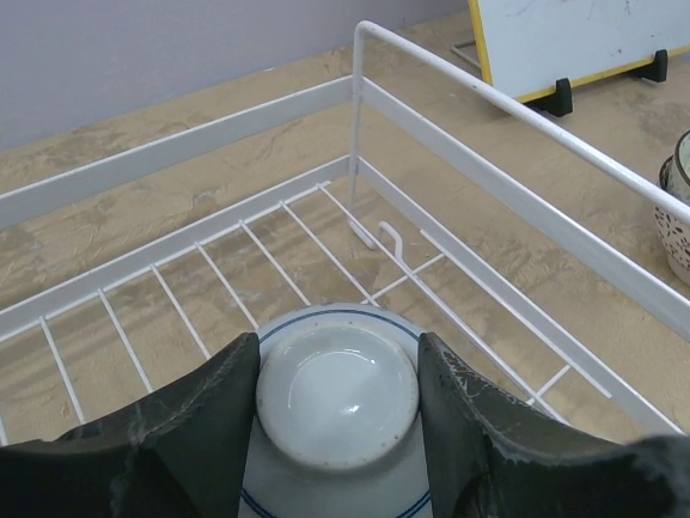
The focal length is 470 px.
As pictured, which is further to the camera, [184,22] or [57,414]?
[184,22]

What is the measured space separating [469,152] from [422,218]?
2.33 inches

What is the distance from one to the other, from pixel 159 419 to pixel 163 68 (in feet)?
1.34

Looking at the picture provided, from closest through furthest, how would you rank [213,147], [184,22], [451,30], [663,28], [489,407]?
[489,407], [213,147], [184,22], [663,28], [451,30]

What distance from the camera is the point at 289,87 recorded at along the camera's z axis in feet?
1.48

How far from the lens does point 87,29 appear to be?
0.37m

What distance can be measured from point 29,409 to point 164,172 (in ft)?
0.62

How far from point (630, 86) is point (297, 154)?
0.36m

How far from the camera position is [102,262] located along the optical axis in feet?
1.00

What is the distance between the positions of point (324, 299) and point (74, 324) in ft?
0.47

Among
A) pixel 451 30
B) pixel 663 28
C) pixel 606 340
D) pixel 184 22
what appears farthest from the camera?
pixel 451 30

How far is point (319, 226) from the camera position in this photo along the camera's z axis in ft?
1.07

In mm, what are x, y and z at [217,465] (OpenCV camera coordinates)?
(-28, 45, 102)

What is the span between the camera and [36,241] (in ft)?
1.03

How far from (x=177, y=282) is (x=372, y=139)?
0.665 ft

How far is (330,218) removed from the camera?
0.33 metres

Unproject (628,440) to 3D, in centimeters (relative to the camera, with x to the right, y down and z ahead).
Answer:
(14.6, 9.4, 22.9)

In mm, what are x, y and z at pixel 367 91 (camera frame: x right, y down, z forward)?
(12, -88, 244)

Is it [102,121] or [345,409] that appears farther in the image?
[102,121]

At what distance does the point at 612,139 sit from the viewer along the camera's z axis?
40.7cm

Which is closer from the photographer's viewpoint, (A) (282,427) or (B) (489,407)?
(B) (489,407)

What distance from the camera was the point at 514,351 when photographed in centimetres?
26.3

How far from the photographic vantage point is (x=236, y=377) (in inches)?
4.61
